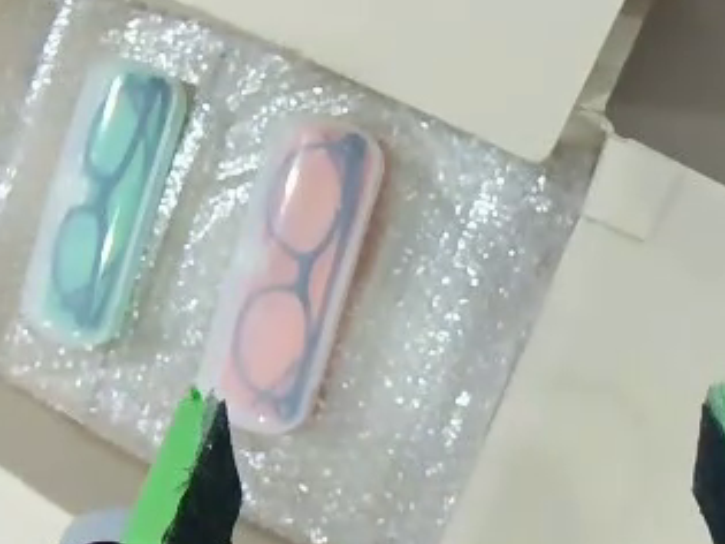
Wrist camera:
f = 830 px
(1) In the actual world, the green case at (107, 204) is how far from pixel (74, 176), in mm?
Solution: Around 36 mm, point to point.
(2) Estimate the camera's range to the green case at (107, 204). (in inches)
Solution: The camera is 18.4 in from the green case at (107, 204).
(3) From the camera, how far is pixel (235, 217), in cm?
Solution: Its depth is about 45.6 cm.
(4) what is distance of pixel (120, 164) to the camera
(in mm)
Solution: Looks like 458 mm.
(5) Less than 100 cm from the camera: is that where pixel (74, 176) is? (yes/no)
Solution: Yes
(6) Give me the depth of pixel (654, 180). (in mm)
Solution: Roughly 308 mm.
